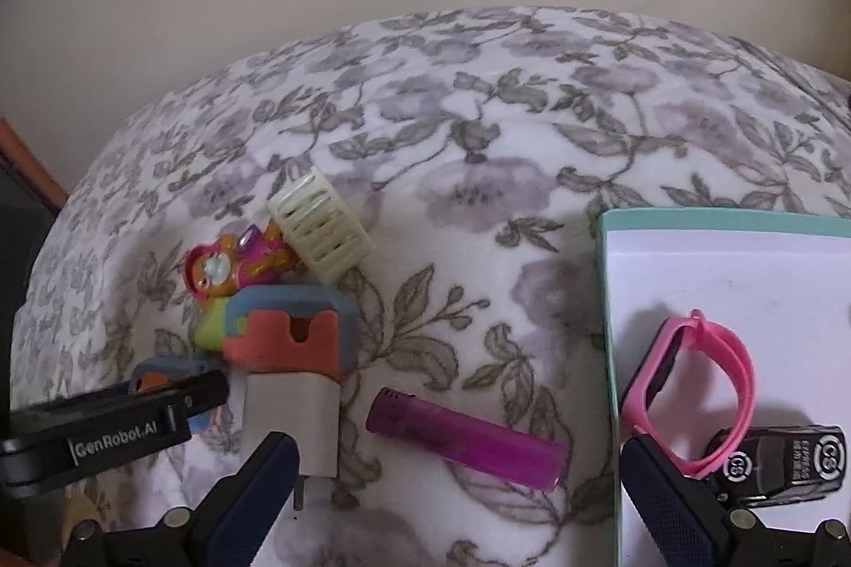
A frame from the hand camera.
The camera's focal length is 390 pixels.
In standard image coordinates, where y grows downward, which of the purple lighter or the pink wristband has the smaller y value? the pink wristband
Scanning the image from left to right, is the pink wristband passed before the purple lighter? no
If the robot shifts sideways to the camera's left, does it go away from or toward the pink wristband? away from
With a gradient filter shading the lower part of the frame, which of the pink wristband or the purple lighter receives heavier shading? the purple lighter
